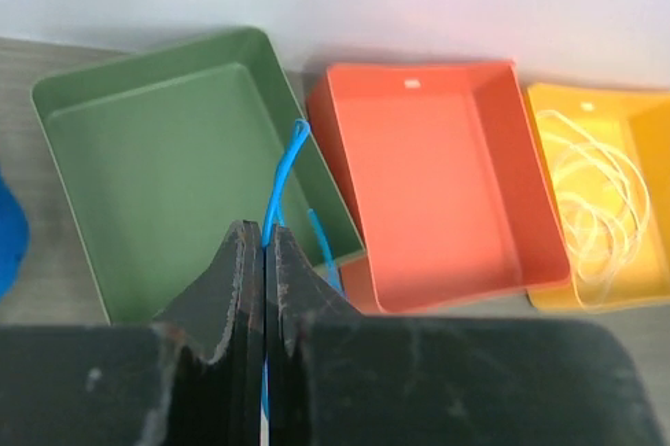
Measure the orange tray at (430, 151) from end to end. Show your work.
Actual span: about 20.8 cm
Endpoints: (414, 66), (462, 301)
Span in the image = sqrt((462 - 414)^2 + (301 - 66)^2) = 240 px
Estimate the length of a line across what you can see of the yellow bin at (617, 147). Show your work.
Actual span: about 20.8 cm
Endpoints: (618, 91), (621, 306)
Span in the image = sqrt((621 - 618)^2 + (306 - 91)^2) = 215 px
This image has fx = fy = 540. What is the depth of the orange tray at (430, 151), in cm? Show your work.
Depth = focal length * actual span / span in the image = 540 * 20.8 / 240 = 46.8 cm
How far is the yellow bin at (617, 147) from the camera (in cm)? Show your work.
Depth = focal length * actual span / span in the image = 540 * 20.8 / 215 = 52.2 cm
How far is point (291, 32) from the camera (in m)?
0.430
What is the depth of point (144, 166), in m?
0.425
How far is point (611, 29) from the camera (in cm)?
43.0
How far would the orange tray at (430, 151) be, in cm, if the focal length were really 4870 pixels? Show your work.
Depth = focal length * actual span / span in the image = 4870 * 20.8 / 240 = 422.1 cm
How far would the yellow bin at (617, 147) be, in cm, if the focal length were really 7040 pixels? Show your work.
Depth = focal length * actual span / span in the image = 7040 * 20.8 / 215 = 681.1 cm
